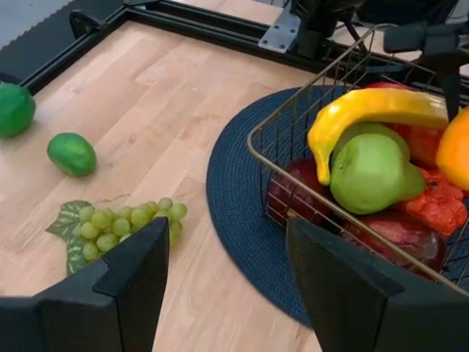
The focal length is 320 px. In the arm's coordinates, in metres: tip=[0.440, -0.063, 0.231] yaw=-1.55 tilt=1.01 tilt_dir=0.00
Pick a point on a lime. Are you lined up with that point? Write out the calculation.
Lime: pixel (3, 104)
Spot straight below the gripper: (202, 351)
Gap right in the image ≈ -0.265 m
Gap up in the image ≈ 0.284 m
Image right, in the arm's axes = (cos(yaw), sin(yaw)) = (cos(-1.55), sin(-1.55)) = (0.021, -1.000)
Image up, in the arm's axes = (-sin(yaw), cos(yaw)) = (1.000, 0.021)
Move = gap right * image right + gap up * image up = -0.265 * (0.021, -1.000) + 0.284 * (1.000, 0.021) = (0.278, 0.271) m
New position = tip + move = (0.440, -0.063) + (0.278, 0.271) = (0.718, 0.208) m
Length of the move = sqrt(0.278^2 + 0.271^2) = 0.388 m
Lined up (within 0.02 m)? 0.388 >= 0.02, so no
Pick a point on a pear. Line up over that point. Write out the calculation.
Pear: pixel (376, 179)
Spot straight below the gripper: (202, 351)
Gap right in the image ≈ 0.147 m
Gap up in the image ≈ 0.114 m
Image right, in the arm's axes = (cos(yaw), sin(yaw)) = (cos(-1.55), sin(-1.55)) = (0.021, -1.000)
Image up, in the arm's axes = (-sin(yaw), cos(yaw)) = (1.000, 0.021)
Move = gap right * image right + gap up * image up = 0.147 * (0.021, -1.000) + 0.114 * (1.000, 0.021) = (0.117, -0.145) m
New position = tip + move = (0.440, -0.063) + (0.117, -0.145) = (0.557, -0.208) m
Length of the move = sqrt(0.117^2 + (-0.145)^2) = 0.186 m
Lined up already (within 0.02 m)? 0.186 >= 0.02, so no
